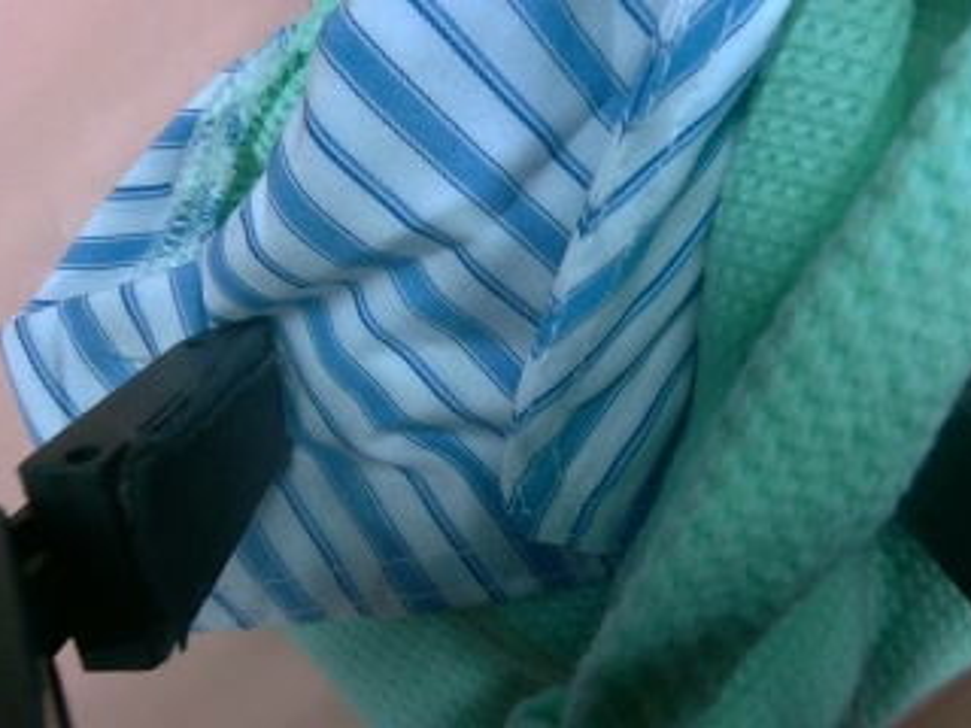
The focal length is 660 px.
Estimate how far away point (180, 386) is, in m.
0.072
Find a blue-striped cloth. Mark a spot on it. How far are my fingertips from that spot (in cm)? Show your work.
Where the fingertips would meet: at (575, 402), depth ≈ 11.2 cm
Blue-striped cloth: at (459, 238), depth ≈ 8.0 cm
Ahead = object depth - fingertip depth = 8.0 - 11.2 = -3.2 cm
Right of the fingertips ≈ -1.7 cm
Down from the fingertips ≈ -2.2 cm
Total distance = sqrt(ahead^2 + right^2 + down^2) = sqrt((-3.2)^2 + (-1.7)^2 + (-2.2)^2) = 4.2 cm
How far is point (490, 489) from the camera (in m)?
0.089
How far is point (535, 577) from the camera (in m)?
0.094
